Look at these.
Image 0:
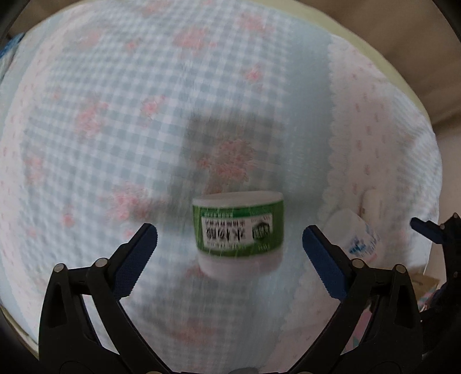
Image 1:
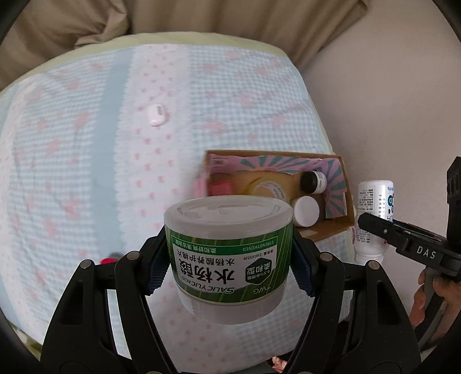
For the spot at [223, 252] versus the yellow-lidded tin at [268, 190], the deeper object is the yellow-lidded tin at [268, 190].
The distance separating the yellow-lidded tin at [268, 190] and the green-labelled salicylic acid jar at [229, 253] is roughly 28.9 cm.
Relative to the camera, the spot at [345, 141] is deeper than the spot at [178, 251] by 51.7 cm.
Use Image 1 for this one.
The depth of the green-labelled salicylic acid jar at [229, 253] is 6.9 cm.
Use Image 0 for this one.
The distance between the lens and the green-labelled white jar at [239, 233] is 9.8 cm.
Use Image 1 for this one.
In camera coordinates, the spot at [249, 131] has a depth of 37.7 cm.
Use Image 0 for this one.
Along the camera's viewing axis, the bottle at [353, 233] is 14.8 cm out.
